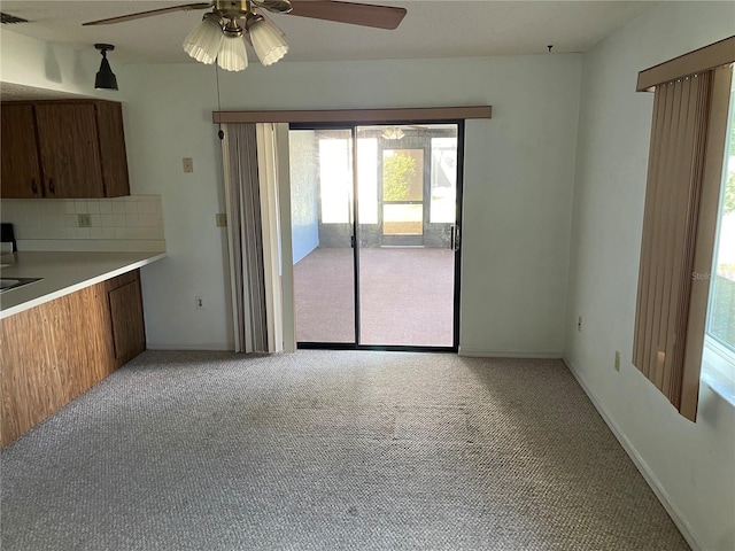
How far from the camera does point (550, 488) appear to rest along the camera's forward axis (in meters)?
2.59

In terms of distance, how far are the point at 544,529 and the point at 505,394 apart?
4.56 ft

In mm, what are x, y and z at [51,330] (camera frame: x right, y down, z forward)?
(-2007, 346, 3344)

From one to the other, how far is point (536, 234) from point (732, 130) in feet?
6.81

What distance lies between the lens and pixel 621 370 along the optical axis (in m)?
3.02

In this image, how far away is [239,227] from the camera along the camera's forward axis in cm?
430

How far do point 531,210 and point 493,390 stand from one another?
143cm

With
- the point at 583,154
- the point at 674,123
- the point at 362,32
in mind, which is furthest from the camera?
the point at 583,154

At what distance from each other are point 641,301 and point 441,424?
137 centimetres

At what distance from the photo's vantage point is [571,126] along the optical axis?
3.95 meters

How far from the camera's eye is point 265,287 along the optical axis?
172 inches

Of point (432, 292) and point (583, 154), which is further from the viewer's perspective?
point (432, 292)

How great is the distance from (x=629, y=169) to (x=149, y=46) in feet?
10.2

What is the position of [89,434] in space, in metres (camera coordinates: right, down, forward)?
(-1.66, 0.95, 3.15)

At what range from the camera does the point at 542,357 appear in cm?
432

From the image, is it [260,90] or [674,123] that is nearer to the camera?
[674,123]

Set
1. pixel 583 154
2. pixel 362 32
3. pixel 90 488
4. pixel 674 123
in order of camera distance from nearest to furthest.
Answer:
1. pixel 674 123
2. pixel 90 488
3. pixel 362 32
4. pixel 583 154

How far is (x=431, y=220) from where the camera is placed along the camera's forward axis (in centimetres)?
479

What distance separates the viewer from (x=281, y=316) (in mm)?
4438

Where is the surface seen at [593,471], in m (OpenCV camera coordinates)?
(1.17, 1.01, 2.73)

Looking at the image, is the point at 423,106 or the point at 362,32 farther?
the point at 423,106

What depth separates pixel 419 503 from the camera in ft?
8.20

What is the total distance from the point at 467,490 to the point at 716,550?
102 cm
